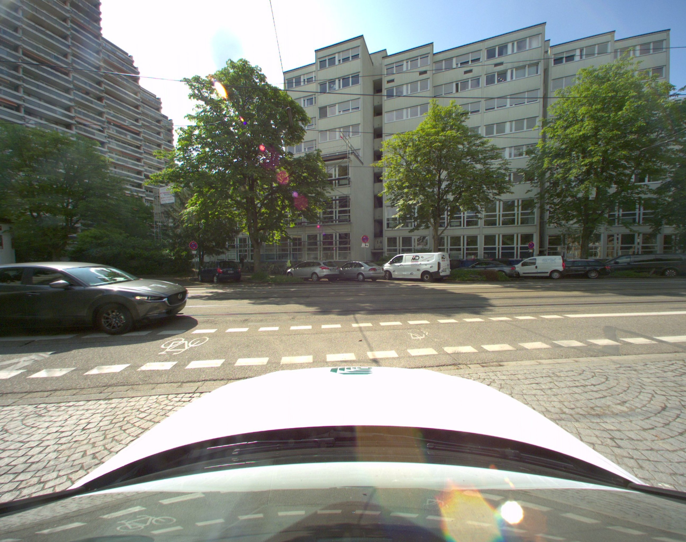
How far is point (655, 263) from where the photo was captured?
65.4ft

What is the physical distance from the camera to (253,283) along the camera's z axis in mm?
16554

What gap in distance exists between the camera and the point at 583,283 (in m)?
14.8

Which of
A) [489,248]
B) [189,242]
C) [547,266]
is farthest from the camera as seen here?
[489,248]

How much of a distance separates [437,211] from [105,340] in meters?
19.3

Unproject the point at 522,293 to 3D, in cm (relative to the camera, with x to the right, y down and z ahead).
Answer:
(724, 99, 1065)

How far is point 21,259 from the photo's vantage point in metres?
20.6

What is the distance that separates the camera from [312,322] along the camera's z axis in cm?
635

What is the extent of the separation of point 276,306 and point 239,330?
2618mm

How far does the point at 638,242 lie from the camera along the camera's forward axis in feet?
94.9

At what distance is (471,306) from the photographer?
800 centimetres

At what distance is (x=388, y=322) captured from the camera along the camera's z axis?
6261mm

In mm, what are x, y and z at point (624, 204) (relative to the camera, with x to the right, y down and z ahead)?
(23316, -5373, 21646)

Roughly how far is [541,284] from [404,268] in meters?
7.83

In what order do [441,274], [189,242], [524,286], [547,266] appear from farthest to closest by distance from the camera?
[189,242]
[547,266]
[441,274]
[524,286]

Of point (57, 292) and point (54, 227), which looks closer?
point (57, 292)

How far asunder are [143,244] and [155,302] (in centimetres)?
2279

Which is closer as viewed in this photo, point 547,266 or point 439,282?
point 439,282

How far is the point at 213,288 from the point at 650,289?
21485 millimetres

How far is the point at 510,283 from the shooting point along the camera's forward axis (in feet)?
50.3

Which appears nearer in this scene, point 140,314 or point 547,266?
point 140,314

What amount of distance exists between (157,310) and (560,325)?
9534 millimetres

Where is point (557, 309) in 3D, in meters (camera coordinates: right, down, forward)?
(6.08, 1.14, 7.44)
